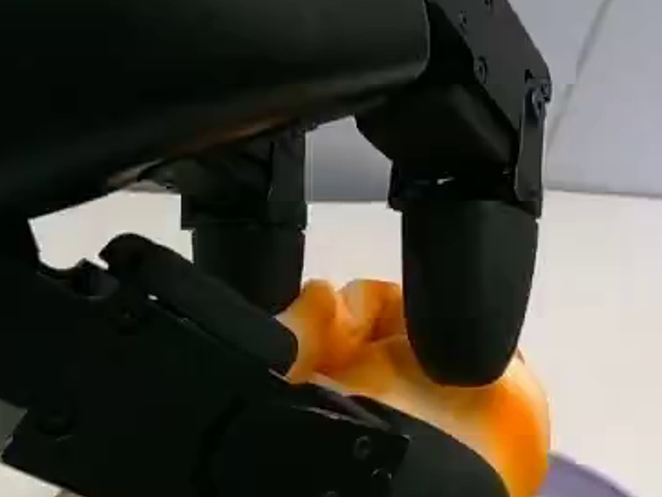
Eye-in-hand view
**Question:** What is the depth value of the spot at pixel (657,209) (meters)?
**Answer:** 0.506 m

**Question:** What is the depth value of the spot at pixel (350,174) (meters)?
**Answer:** 0.464 m

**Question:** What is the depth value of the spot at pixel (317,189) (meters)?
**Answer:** 0.466 m

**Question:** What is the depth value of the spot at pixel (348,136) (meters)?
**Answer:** 0.446 m

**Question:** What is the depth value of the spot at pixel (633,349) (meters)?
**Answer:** 0.379 m

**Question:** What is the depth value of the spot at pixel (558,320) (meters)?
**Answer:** 0.390 m

